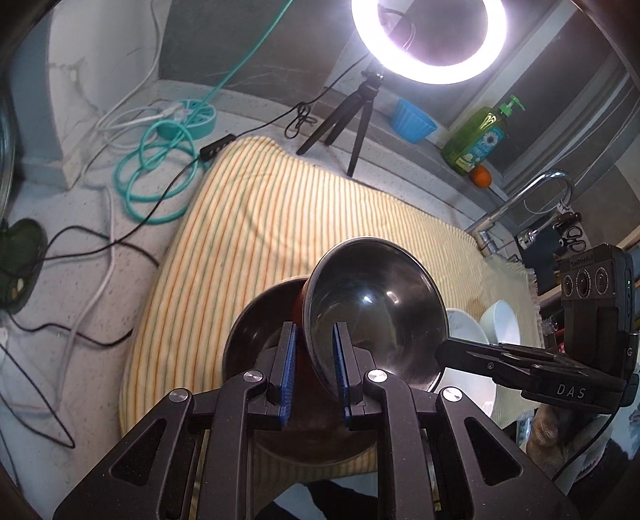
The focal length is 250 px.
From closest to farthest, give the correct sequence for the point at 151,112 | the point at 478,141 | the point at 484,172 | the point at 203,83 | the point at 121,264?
1. the point at 121,264
2. the point at 151,112
3. the point at 203,83
4. the point at 478,141
5. the point at 484,172

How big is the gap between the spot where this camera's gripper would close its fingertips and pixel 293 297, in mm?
50

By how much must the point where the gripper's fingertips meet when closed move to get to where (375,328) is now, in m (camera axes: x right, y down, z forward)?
(0.043, 0.010, 0.040)

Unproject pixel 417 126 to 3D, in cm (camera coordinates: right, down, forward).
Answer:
(22.1, -30.3, 44.0)

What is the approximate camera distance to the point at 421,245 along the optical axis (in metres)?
0.389

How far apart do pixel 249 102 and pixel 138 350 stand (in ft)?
1.526

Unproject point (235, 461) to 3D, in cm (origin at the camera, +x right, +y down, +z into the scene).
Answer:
(-1.9, 4.6, 4.2)

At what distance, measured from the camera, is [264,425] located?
6.6 cm

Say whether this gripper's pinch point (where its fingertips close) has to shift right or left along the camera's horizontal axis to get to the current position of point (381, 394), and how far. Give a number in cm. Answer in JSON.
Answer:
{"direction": "right", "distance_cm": 2.1}

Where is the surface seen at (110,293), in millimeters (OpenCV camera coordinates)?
(-221, 30, 194)

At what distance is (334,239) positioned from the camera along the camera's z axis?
0.312 metres

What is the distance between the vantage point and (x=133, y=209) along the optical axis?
0.785 ft

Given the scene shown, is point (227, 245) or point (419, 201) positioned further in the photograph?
point (419, 201)

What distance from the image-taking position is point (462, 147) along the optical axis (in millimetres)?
485

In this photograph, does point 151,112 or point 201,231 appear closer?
point 201,231

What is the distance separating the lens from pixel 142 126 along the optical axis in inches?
12.15

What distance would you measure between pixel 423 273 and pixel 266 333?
11.8 centimetres

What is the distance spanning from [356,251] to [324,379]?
0.274 ft

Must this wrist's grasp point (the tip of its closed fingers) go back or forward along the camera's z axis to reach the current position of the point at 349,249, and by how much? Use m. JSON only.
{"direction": "forward", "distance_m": 0.019}

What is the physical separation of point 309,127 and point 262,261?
0.345 meters

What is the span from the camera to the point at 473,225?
49.6cm

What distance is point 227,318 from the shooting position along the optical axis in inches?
8.49

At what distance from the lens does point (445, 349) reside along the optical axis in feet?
0.449

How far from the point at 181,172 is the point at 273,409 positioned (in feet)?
1.075

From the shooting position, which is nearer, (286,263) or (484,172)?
(286,263)

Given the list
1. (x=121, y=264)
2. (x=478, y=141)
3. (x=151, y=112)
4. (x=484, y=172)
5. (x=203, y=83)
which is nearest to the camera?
(x=121, y=264)

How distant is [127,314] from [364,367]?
0.240 metres
